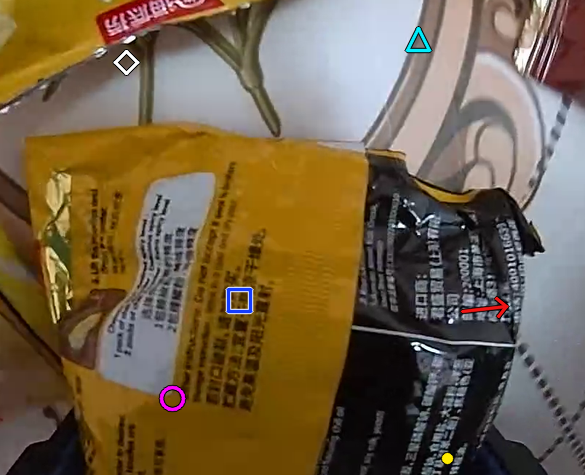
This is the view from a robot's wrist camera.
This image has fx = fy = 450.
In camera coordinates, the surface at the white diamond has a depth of 9.3 cm.
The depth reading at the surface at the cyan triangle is 10.5 cm.
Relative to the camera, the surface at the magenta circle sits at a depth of 6.5 cm.
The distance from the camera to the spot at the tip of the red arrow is 6.9 cm.
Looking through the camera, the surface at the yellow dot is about 6.9 cm away.
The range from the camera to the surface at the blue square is 6.6 cm.
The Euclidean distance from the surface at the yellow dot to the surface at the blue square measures 4.7 cm.
